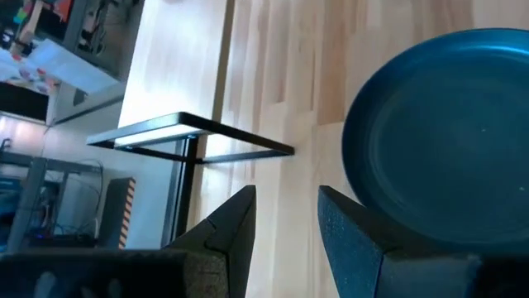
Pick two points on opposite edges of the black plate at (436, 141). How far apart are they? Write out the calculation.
Physical span ≈ 18.6 cm
Opposite edges: (435, 39), (435, 237)
Span in pixels = 237 - 39 = 198 px
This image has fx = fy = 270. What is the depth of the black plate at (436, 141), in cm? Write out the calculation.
Depth = focal length · physical span / span in pixels = 270 · 18.6 / 198 = 25.4 cm
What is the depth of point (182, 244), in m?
0.060
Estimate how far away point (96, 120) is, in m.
3.227
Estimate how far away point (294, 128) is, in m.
0.371
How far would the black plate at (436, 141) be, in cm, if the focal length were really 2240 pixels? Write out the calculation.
Depth = focal length · physical span / span in pixels = 2240 · 18.6 / 198 = 210.4 cm
